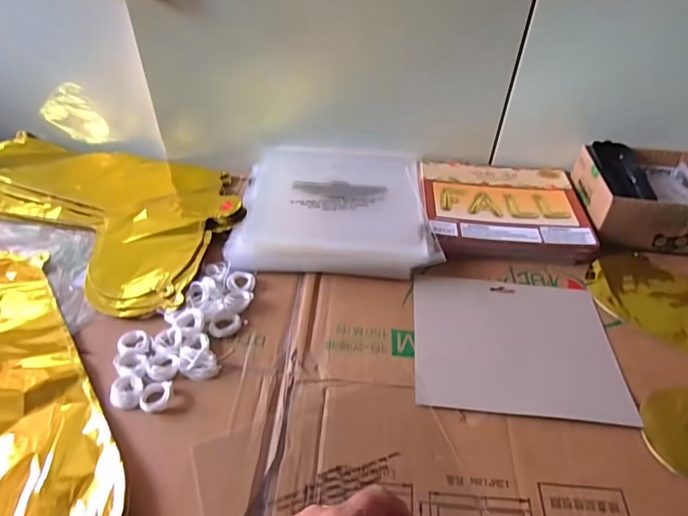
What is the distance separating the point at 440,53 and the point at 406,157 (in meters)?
0.183

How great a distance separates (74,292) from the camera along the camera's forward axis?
0.514 metres

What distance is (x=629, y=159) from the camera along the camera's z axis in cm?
63.9

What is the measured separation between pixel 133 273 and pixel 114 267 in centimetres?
2.4

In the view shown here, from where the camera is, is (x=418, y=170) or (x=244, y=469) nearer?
(x=244, y=469)

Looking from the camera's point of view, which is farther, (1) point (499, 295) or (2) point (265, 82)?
(2) point (265, 82)

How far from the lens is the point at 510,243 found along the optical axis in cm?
56.0

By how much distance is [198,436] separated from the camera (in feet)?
1.324

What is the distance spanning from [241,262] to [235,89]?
304 mm

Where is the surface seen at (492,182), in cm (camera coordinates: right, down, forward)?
(19.9, -10.1, 65.4)

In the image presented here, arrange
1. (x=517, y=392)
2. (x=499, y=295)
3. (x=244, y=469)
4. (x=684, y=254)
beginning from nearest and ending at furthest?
(x=244, y=469)
(x=517, y=392)
(x=499, y=295)
(x=684, y=254)

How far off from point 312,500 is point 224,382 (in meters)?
0.131

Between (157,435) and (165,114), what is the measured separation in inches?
17.52

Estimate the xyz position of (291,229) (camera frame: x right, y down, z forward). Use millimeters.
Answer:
(-60, -32, 555)

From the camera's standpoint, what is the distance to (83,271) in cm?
54.2

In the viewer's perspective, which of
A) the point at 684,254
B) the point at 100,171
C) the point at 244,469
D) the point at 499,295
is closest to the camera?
the point at 244,469

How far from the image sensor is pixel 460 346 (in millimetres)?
476

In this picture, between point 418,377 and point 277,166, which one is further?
point 277,166

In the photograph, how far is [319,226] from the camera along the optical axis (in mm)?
566

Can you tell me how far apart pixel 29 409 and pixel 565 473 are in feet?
1.476

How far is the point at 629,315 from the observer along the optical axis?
513mm

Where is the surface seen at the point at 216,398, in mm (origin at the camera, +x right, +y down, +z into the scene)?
(-113, 124, 430)

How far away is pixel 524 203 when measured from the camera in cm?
61.7
